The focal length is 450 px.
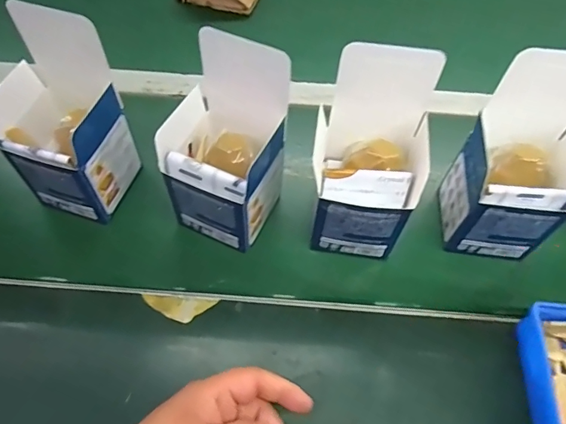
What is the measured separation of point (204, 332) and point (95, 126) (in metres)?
0.210

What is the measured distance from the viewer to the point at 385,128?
40.2 centimetres

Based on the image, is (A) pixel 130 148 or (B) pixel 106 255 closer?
(A) pixel 130 148

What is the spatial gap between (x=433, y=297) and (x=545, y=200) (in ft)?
0.572

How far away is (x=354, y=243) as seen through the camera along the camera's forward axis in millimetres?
436

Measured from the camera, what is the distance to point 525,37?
78.7cm

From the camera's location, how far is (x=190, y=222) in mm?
448

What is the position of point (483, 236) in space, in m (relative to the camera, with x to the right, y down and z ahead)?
(0.189, 0.023, 0.427)

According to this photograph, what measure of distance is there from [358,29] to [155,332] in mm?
631

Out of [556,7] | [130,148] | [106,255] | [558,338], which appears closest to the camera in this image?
[558,338]

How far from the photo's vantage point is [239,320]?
0.409 meters

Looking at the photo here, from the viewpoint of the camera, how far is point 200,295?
42.4 cm

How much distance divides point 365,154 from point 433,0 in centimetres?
50.4

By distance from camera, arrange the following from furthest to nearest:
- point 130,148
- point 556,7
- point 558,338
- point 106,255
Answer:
point 556,7, point 106,255, point 130,148, point 558,338

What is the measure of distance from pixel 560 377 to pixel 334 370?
0.613ft

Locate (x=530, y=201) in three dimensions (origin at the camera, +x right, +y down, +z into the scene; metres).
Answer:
(0.212, -0.009, 0.388)

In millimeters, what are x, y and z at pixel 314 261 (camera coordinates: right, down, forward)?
(37, 57, 520)

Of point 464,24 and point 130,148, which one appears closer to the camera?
point 130,148

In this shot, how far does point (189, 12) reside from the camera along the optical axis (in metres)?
0.685

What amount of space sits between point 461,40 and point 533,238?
51.5 centimetres

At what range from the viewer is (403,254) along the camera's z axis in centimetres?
51.1

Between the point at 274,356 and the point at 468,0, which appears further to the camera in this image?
the point at 468,0

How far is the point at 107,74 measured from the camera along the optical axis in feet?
1.605
